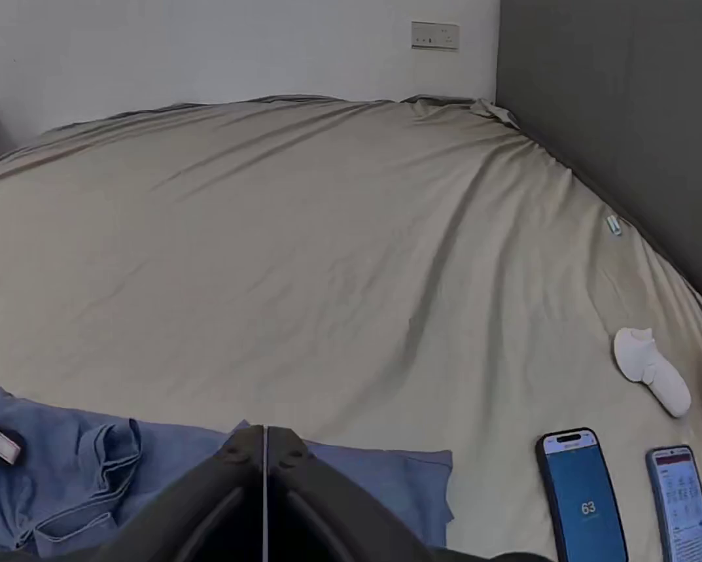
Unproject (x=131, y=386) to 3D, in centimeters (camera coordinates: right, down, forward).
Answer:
(-21.9, 11.1, 32.3)

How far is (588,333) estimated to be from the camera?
421mm

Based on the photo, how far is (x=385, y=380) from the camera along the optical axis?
14.25 inches

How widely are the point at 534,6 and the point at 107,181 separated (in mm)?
1300

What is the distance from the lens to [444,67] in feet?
4.063

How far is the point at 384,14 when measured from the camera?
1107 millimetres

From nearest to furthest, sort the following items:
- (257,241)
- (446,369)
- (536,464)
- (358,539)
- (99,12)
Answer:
1. (358,539)
2. (536,464)
3. (446,369)
4. (257,241)
5. (99,12)

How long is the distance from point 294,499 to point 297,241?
48.3 centimetres

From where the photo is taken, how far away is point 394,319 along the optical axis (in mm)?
426

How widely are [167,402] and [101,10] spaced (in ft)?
4.941

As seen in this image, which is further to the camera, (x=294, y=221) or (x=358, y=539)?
(x=294, y=221)

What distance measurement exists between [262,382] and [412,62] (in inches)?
51.17

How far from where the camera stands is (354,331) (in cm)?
41.0

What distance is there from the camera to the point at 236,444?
92mm

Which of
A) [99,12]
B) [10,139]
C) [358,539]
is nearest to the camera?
[358,539]

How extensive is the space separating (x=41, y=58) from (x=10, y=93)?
27.8 cm

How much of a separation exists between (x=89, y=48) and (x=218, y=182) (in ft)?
3.583

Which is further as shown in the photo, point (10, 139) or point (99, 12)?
point (10, 139)

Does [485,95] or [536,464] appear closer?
[536,464]

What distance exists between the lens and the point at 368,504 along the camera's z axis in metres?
0.071

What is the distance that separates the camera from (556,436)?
309mm

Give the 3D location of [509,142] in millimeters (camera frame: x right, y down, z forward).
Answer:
(467, -384, 976)

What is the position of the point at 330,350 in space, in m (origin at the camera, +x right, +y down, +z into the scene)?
(-0.021, 0.073, 0.387)
